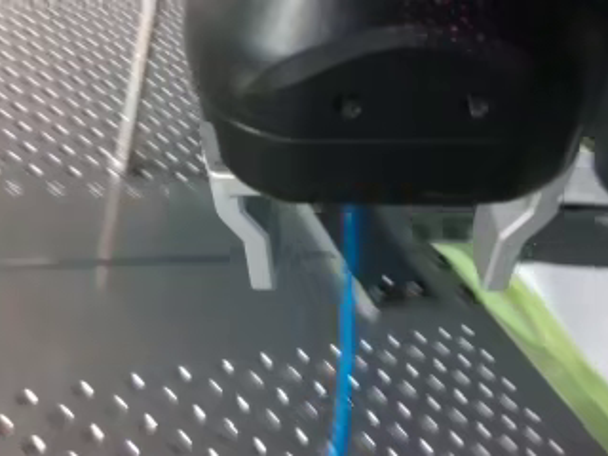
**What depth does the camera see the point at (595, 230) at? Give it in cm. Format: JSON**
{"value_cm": 54.2}

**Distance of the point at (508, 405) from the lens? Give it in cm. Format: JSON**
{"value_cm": 30.8}

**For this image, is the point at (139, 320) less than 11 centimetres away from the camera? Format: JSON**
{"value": false}

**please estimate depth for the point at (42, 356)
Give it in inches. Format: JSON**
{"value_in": 9.3}

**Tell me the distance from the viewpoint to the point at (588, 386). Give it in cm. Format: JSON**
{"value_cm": 34.5}

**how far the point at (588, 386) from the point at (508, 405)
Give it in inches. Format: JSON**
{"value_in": 2.9}

